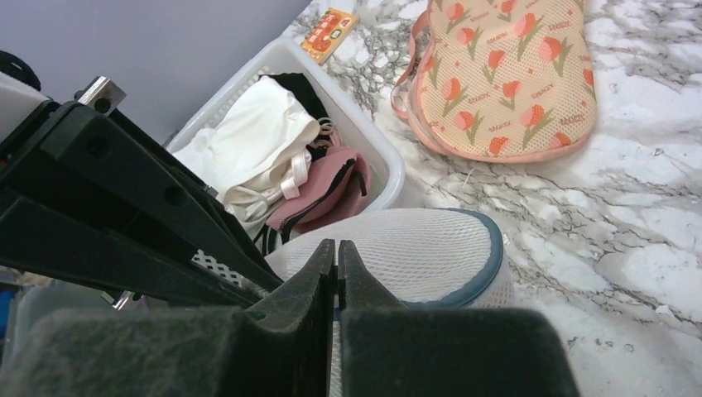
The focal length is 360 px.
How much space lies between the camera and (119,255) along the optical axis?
5.39 inches

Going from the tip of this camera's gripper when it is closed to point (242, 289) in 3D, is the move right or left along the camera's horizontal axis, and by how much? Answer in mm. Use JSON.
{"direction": "left", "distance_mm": 45}

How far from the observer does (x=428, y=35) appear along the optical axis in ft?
1.567

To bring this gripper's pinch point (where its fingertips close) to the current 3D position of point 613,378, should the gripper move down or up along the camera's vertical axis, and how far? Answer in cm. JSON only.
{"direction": "down", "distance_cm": 11.1}

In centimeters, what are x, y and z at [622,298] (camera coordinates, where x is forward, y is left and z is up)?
(27.5, -20.9, -7.5)

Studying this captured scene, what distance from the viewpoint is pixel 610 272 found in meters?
0.286

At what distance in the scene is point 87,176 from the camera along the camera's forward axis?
12.7cm

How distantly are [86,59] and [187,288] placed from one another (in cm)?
67.6

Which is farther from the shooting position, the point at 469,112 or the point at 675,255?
the point at 469,112

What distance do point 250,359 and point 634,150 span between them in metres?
0.383

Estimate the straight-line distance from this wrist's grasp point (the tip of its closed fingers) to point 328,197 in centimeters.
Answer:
20.7

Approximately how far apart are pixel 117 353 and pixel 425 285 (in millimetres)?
157

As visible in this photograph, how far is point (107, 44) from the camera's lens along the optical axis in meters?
0.620

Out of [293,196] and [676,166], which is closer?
[676,166]

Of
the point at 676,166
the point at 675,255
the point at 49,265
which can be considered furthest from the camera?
the point at 676,166

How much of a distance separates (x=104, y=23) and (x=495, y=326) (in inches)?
30.82

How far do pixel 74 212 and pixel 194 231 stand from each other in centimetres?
4.3

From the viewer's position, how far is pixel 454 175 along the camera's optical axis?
0.393 metres

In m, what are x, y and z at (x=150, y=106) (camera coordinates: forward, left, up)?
(0.713, 0.408, 0.190)

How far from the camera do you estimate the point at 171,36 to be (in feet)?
2.177

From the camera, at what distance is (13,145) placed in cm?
12.6

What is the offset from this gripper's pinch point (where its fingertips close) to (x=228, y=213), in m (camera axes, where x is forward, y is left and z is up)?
(0.055, 0.065, 0.011)

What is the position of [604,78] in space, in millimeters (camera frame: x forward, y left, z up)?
(353, -250, 121)

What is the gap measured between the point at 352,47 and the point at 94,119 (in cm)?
51.5

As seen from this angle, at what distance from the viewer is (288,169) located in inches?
16.90

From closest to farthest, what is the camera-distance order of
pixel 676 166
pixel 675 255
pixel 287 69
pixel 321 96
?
pixel 675 255 < pixel 676 166 < pixel 321 96 < pixel 287 69

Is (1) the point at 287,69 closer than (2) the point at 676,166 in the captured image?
No
